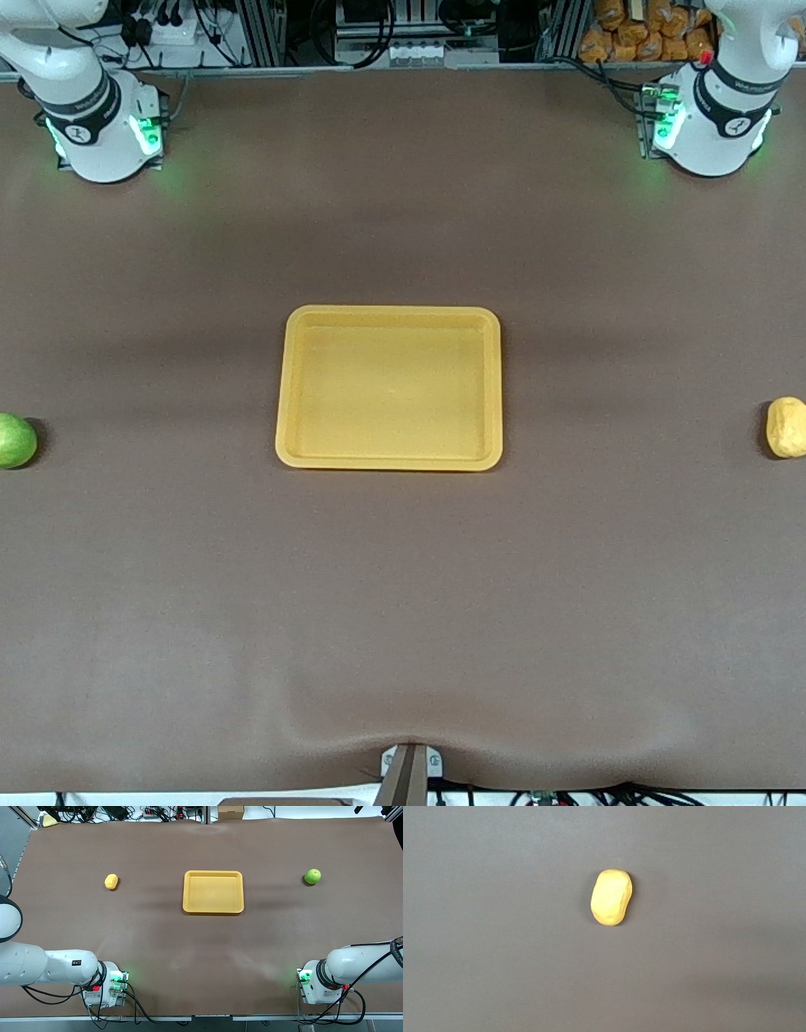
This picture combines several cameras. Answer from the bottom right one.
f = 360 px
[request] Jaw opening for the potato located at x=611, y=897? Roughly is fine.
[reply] Around 6 cm, I'd say.
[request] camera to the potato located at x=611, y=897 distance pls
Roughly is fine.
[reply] About 57 cm.
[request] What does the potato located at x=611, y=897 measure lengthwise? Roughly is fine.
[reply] Approximately 10 cm.
